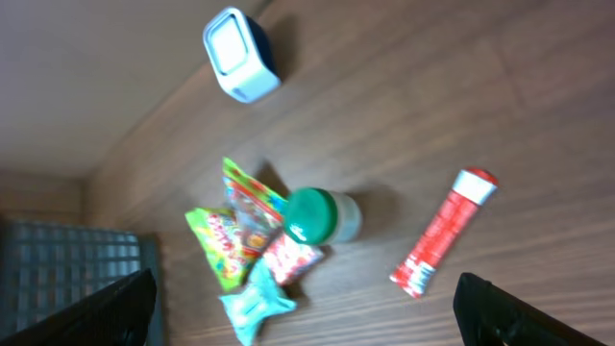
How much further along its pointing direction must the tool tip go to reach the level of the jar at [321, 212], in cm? 21.9
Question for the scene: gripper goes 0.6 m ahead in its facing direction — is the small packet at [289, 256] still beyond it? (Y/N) N
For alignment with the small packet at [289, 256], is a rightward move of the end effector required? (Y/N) N
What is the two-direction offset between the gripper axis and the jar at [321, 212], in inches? right 0.7, down 4.3
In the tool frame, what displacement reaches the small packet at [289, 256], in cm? left 2.2, down 20.8, forward 26.5
